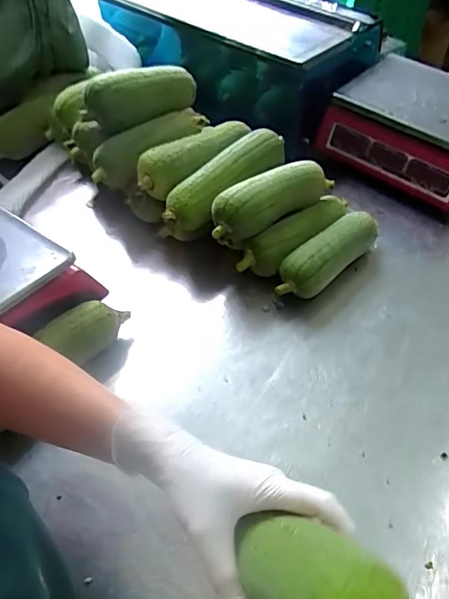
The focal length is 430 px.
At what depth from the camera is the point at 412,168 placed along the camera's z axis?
756 mm

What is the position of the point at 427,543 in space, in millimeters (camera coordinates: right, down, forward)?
(212, 255, 382)

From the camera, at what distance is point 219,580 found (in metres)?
0.24

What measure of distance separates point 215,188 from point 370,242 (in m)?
0.24

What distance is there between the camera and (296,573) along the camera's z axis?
19.1cm

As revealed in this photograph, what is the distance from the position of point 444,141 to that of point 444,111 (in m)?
0.09

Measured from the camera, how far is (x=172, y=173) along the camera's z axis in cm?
67.7

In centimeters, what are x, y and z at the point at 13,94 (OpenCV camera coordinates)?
(-37.1, -34.7, 94.1)

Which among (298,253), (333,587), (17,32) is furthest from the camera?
(17,32)

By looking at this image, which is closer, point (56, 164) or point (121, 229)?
point (121, 229)

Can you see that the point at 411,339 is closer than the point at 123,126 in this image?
Yes

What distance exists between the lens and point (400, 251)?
2.325 feet

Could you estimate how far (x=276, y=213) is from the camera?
64.1 cm

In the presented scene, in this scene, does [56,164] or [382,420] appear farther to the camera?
[56,164]

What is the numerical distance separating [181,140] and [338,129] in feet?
0.98

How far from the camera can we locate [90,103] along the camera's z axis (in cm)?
74.6

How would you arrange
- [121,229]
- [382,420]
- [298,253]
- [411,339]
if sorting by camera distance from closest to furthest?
[382,420] → [411,339] → [298,253] → [121,229]

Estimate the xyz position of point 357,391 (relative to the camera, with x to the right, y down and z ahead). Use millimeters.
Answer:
(173, 123, 520)

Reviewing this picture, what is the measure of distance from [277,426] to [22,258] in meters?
0.36

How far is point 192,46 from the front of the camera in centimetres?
99.2

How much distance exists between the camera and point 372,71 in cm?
89.2

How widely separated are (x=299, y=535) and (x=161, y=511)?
0.875ft

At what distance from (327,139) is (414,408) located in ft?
1.84
